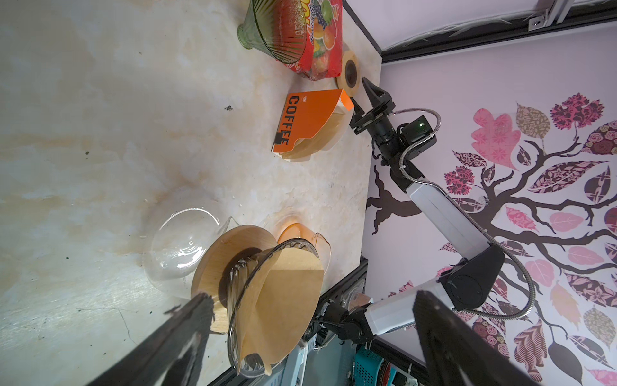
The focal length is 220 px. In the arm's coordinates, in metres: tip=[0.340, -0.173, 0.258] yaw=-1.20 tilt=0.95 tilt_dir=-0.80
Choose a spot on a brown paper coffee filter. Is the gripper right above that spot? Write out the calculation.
Brown paper coffee filter: pixel (277, 306)
Spot straight below the gripper: (135, 211)
Offset right in the picture ≈ 0.072 m
Offset up in the picture ≈ -0.084 m
Picture right, in the arm's axes = (cos(yaw), sin(yaw)) = (cos(-1.20), sin(-1.20)) = (0.362, -0.932)
Picture up, in the arm's axes = (-sin(yaw), cos(yaw)) = (0.932, 0.362)
Move = offset right × picture right + offset up × picture up = 0.072 × (0.362, -0.932) + (-0.084) × (0.932, 0.362) = (-0.052, -0.098) m
Goal = tip + move = (0.340, -0.173) + (-0.052, -0.098) = (0.288, -0.271) m
Distance to move = √((-0.052)² + (-0.098)²) = 0.111 m
Lined up (within 0.02 m)? 0.111 ≥ 0.02, so no
